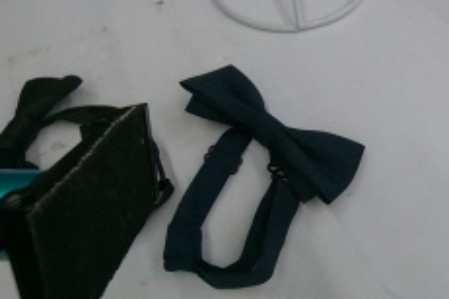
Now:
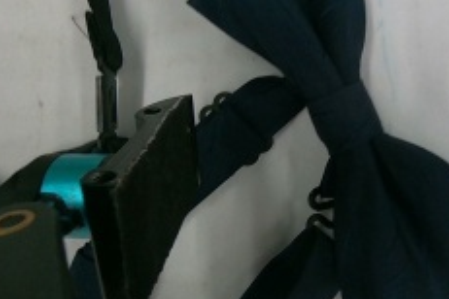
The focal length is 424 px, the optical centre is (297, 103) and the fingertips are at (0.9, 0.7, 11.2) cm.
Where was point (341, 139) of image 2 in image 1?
[270, 137]
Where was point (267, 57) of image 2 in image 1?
[225, 121]
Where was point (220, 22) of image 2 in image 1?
[202, 113]
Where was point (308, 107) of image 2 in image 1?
[253, 136]
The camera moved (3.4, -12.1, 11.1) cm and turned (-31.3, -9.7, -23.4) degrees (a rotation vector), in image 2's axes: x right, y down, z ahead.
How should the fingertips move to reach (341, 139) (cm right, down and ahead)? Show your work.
Same point in image 1: (270, 137)
Lens distortion: small
Without the rotation = (270, 137) rotated by (31.3, 9.7, 23.4) degrees = (382, -104)
Parallax in y = -104 − 139 = -243 px
Pixels from centre = -104 − 103 = -207 px
Depth = (focal length × move down − pixels from centre × move ahead) ÷ parallax = (424 × (-12.1) − (-207) × 11.1) ÷ (-243) = (-5130.4 − (-2297.7)) ÷ (-243) = -2832.7 ÷ (-243) = 11.7 cm
Right of the camera = (x − centre x) × depth ÷ focal length = (341 − 297) × 11.7 ÷ 424 = 1.2 cm
Down from the camera = (y − centre y) × depth ÷ focal length = (139 − 103) × 11.7 ÷ 424 = 1.0 cm
Offset = (right, down, depth) − fingertips = (1.2, 1.0, 11.7) − (0.9, 0.7, 11.2) = (0.3, 0.3, 0.5) cm
Is that point where the fingertips would close? yes
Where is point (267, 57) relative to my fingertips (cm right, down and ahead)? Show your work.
Same point in image 1: (225, 121)
Lens distortion: small
Without the rotation = (225, 121) rotated by (31.3, 9.7, 23.4) degrees = (343, -143)
Parallax in y = -143 − 57 = -200 px
Pixels from centre = -143 − 103 = -246 px
Depth = (focal length × move down − pixels from centre × move ahead) ÷ parallax = (424 × (-12.1) − (-246) × 11.1) ÷ (-200) = (-5130.4 − (-2730.6)) ÷ (-200) = -2399.8 ÷ (-200) = 12.0 cm
Right of the camera = (x − centre x) × depth ÷ focal length = (267 − 297) × 12.0 ÷ 424 = -0.8 cm
Down from the camera = (y − centre y) × depth ÷ focal length = (57 − 103) × 12.0 ÷ 424 = -1.3 cm
Offset = (right, down, depth) − fingertips = (-0.8, -1.3, 12.0) − (0.9, 0.7, 11.2) = (-1.7, -2.0, 0.8) cm
Is that point where the fingertips would close? maybe
